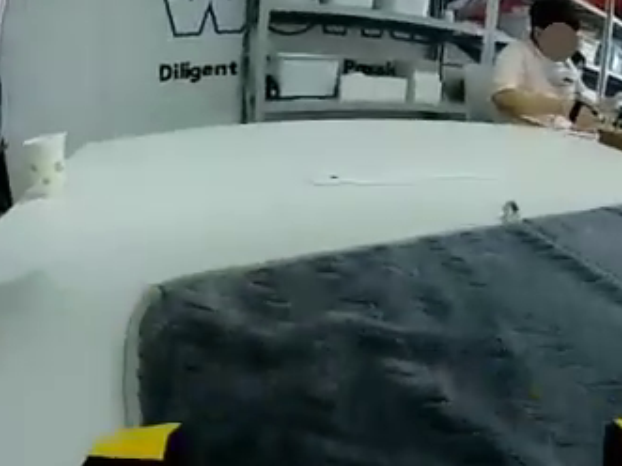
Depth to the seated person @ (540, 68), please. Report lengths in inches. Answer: about 53.6 inches
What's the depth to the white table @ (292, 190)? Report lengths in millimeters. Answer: about 474 millimeters
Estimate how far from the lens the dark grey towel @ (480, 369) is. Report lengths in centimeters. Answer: about 18.3 centimeters
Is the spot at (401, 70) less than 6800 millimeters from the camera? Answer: yes
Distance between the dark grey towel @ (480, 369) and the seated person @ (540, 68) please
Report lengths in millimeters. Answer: about 1639 millimeters
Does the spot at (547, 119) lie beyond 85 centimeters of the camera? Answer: yes
